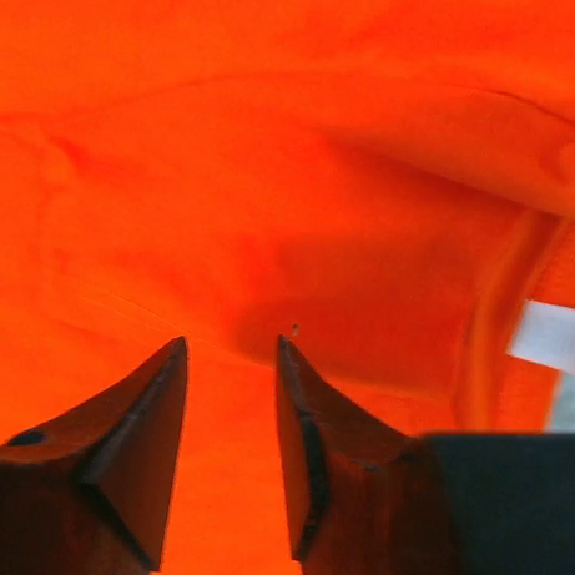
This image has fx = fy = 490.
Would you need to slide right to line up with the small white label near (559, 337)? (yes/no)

Yes.

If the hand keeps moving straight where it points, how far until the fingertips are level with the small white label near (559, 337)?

3.2 centimeters.

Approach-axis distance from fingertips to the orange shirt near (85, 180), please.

6.5 centimeters.

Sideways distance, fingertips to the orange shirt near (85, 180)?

Left: 5.5 centimeters.

